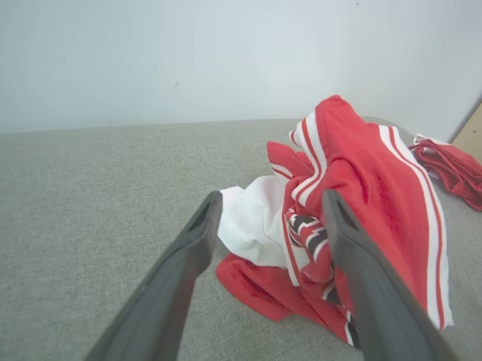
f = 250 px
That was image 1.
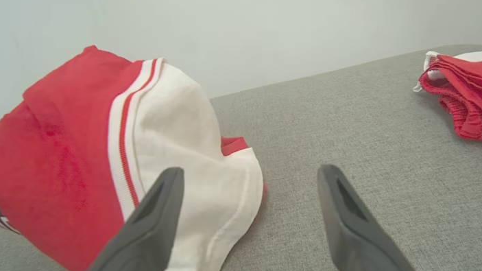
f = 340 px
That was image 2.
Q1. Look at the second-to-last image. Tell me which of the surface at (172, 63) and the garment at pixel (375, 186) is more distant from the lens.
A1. The surface at (172, 63)

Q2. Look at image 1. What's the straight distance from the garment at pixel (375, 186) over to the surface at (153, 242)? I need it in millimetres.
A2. 167 millimetres

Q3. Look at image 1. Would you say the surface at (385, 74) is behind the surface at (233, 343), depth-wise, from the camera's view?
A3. Yes

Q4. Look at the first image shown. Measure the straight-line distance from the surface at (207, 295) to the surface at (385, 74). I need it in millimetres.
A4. 775 millimetres

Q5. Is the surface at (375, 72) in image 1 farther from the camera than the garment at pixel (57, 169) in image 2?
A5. Yes

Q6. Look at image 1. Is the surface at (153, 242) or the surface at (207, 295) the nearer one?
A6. The surface at (207, 295)

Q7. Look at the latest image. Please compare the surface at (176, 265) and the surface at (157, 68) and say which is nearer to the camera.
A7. The surface at (176, 265)

